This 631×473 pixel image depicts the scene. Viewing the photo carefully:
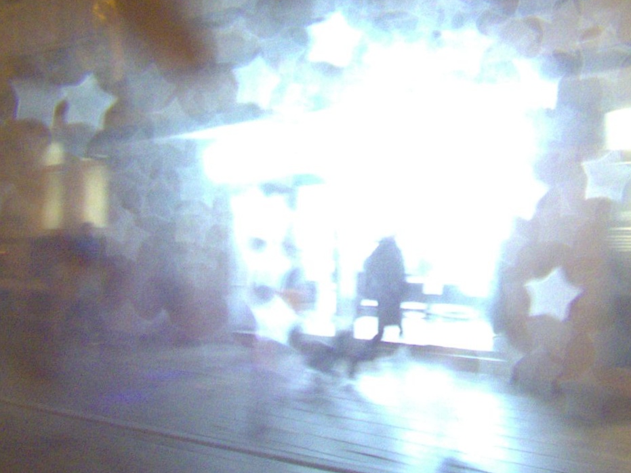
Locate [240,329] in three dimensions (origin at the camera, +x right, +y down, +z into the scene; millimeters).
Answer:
(-1145, 1384, 10320)

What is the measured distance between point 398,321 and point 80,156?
21.9ft

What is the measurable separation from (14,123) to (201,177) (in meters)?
5.45

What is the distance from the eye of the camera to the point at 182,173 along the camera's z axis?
429 inches

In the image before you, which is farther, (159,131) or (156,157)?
(156,157)

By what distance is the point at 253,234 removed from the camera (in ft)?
35.0

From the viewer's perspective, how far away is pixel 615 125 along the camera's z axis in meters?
7.01

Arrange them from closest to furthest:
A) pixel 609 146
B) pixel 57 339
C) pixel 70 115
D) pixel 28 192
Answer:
pixel 609 146 → pixel 57 339 → pixel 70 115 → pixel 28 192

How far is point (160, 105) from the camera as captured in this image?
11.4m

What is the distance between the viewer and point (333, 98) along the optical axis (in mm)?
7464

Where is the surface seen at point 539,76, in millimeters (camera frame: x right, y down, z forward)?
(2167, -1504, 6552)

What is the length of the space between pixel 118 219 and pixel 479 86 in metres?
7.29

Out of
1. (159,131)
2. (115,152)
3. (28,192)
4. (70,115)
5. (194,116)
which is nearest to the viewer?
(194,116)

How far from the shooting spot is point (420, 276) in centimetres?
691

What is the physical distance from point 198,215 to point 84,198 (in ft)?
12.4

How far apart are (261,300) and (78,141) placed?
3.77 m

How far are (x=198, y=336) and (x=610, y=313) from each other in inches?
241

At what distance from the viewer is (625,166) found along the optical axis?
22.8 ft

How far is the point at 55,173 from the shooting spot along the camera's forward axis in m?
13.9

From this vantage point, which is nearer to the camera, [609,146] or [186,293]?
[609,146]

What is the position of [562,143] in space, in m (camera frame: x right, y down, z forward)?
(2.66, -0.97, 7.28)

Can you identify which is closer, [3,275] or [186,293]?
[186,293]

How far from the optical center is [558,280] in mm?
7314
